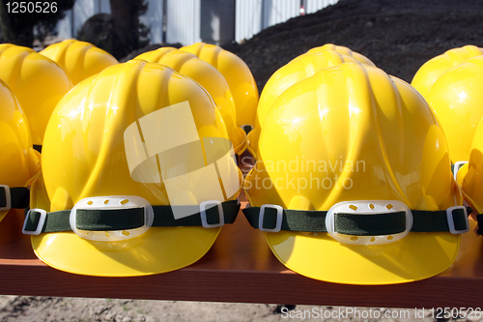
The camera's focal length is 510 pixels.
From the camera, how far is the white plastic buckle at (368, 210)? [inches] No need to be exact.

roughly 21 inches

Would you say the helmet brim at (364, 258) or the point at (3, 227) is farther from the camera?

the point at (3, 227)

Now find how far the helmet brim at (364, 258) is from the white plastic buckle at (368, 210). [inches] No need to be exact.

roughly 2 inches

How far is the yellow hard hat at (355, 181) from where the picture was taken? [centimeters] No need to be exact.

roughly 54 centimeters

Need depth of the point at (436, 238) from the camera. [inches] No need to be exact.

roughly 22 inches

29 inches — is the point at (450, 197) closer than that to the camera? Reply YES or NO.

YES

